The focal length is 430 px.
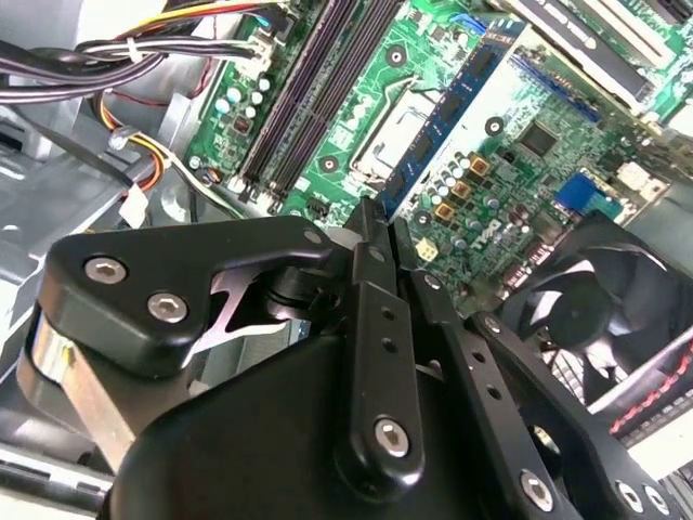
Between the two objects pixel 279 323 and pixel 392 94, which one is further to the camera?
pixel 392 94

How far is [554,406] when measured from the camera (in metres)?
0.096

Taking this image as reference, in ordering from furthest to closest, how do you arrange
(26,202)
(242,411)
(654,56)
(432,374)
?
(654,56) → (26,202) → (432,374) → (242,411)

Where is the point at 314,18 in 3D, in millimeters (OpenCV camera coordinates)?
(-17, -130, 232)

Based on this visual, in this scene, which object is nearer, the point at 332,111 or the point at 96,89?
the point at 96,89

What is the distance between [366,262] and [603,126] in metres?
0.233

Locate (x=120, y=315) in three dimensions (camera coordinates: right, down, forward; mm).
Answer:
(-35, 9, 67)

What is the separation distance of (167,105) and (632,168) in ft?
0.945

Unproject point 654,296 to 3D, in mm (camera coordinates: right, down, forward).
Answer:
(139, 17, 191)

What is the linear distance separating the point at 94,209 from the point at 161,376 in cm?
14.9

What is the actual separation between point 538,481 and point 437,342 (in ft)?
0.121

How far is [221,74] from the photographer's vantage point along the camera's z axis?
0.821ft

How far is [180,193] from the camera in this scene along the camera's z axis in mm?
294

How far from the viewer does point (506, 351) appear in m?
0.110

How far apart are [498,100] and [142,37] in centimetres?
19.5

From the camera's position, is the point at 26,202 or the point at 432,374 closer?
the point at 432,374

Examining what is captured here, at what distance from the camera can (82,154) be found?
0.670ft

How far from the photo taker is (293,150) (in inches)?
10.46

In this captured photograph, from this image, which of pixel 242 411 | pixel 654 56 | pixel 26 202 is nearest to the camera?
pixel 242 411

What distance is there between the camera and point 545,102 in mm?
259

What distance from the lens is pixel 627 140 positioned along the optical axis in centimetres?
26.2

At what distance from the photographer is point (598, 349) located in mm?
205
